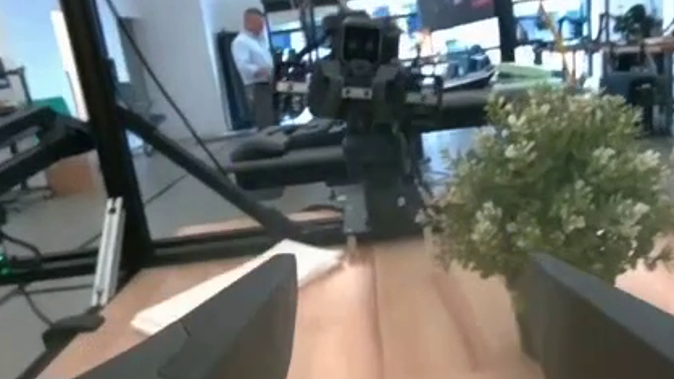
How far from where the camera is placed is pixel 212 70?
574.1 centimetres

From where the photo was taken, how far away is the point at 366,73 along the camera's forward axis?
0.563 meters

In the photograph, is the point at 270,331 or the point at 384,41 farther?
the point at 384,41

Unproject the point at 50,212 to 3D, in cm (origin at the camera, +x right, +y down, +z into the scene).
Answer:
(-276.4, 21.7, 520.7)

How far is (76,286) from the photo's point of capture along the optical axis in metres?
0.774

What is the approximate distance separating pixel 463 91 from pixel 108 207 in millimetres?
759

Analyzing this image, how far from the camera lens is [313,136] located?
1.191 meters

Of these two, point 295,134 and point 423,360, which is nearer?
point 423,360

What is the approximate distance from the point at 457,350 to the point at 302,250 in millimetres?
309

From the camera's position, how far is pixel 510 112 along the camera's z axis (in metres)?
0.377

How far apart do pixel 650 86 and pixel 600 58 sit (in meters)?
0.559

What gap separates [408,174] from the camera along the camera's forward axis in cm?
74.9

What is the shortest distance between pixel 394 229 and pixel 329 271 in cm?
13.0

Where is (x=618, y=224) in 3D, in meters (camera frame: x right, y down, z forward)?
(0.181, 0.023, 0.326)

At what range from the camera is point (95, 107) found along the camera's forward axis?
710 mm

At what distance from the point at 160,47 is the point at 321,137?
5.162 metres

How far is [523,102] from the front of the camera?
0.373 m

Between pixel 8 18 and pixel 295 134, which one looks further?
pixel 8 18

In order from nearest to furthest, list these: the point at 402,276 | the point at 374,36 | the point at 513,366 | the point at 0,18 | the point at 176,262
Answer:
the point at 513,366 → the point at 374,36 → the point at 402,276 → the point at 176,262 → the point at 0,18

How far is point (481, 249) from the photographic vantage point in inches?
14.16

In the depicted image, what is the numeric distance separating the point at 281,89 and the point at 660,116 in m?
5.048

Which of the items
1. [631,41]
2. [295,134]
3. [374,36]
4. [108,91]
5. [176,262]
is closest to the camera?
[374,36]

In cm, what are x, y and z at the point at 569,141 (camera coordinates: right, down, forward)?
(16.2, -3.4, 35.3)
